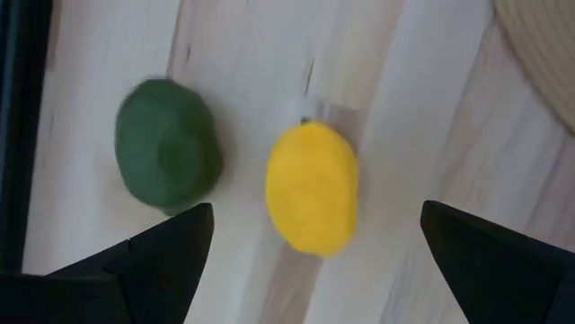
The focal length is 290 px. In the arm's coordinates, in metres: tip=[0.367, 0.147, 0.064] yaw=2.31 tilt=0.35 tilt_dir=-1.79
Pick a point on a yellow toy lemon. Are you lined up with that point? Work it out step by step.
Yellow toy lemon: pixel (312, 166)
Spot straight below the gripper: (324, 203)
Gap right in the picture ≈ -0.006 m
Gap up in the picture ≈ 0.017 m
Picture right, in the arm's axes = (cos(yaw), sin(yaw)) = (cos(2.31), sin(2.31)) = (-0.674, 0.739)
Picture up, in the arm's axes = (-sin(yaw), cos(yaw)) = (-0.739, -0.674)
Move = gap right * picture right + gap up * picture up = -0.006 * (-0.674, 0.739) + 0.017 * (-0.739, -0.674) = (-0.009, -0.016) m
Goal = tip + move = (0.367, 0.147) + (-0.009, -0.016) = (0.358, 0.131) m
Length of the move = sqrt((-0.009)^2 + (-0.016)^2) = 0.018 m
Lined up (within 0.02 m)? 0.018 < 0.02, so yes
